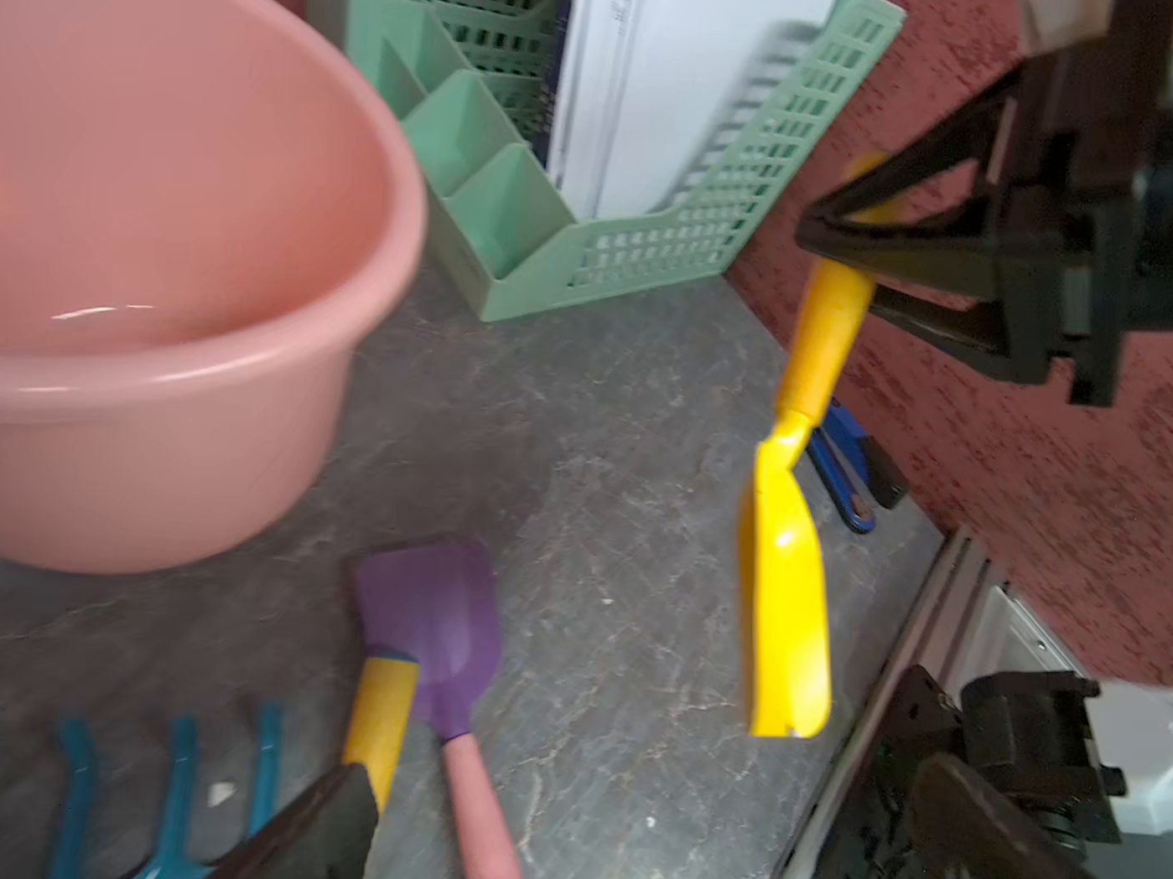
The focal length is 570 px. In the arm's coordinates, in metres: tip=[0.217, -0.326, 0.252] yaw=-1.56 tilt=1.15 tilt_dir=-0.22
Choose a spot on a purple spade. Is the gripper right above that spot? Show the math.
Purple spade: at (437, 612)
Spot straight below the gripper: (410, 860)
Offset right in the image ≈ -0.012 m, ignoring height (the point only appears right of the landing spot because of the viewpoint)
Offset up in the image ≈ 0.110 m
Image right, in the arm's axes = (cos(yaw), sin(yaw)) = (cos(-1.56), sin(-1.56)) = (0.011, -1.000)
Image up, in the arm's axes = (-sin(yaw), cos(yaw)) = (1.000, 0.011)
Move = offset right · image right + offset up · image up = -0.012 · (0.011, -1.000) + 0.110 · (1.000, 0.011) = (0.110, 0.013) m
Target = tip + move = (0.217, -0.326) + (0.110, 0.013) = (0.327, -0.313) m
Distance to move = √(0.110² + 0.013²) = 0.111 m
Lined up (within 0.02 m)? 0.111 ≥ 0.02, so no
